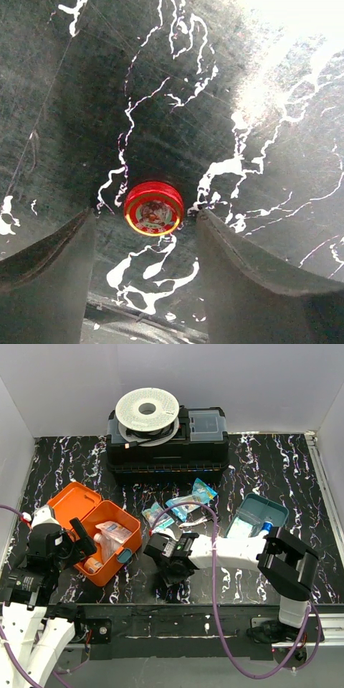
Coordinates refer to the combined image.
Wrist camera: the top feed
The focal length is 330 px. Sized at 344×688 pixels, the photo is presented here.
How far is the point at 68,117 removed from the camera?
12.4 centimetres

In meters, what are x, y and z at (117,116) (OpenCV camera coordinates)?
(-0.021, -0.021, 0.124)

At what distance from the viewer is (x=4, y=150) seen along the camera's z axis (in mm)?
131

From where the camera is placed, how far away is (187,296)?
186 mm

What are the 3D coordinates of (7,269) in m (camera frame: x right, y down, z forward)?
(-0.040, 0.024, 0.076)

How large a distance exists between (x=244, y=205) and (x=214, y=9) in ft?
0.27

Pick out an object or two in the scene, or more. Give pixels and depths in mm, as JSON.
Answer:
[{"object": "small red tin", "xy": [153, 208], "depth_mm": 139}]

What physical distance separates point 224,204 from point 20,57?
0.10 meters

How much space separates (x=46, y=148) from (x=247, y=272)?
0.307 ft

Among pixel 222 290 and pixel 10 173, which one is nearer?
pixel 222 290

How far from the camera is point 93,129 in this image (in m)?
0.13

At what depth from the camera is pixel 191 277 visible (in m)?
0.18

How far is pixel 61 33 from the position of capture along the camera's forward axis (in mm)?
108

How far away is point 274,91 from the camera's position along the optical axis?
12.1 cm

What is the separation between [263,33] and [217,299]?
87 millimetres

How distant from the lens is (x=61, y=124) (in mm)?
126

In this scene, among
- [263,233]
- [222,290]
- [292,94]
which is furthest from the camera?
[263,233]
